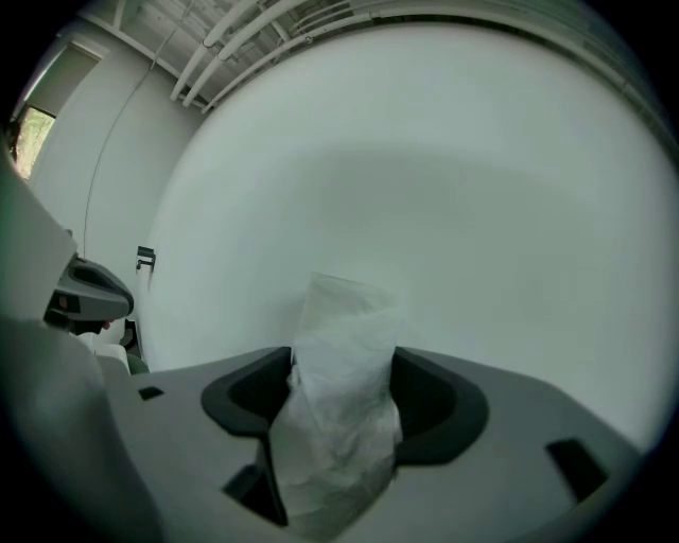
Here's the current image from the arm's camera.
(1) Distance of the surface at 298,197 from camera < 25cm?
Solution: yes
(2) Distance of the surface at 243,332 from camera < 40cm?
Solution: yes
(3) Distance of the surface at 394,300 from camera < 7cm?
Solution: no
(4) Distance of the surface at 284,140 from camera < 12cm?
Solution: no
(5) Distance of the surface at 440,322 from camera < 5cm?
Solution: no
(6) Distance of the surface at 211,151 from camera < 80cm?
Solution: yes
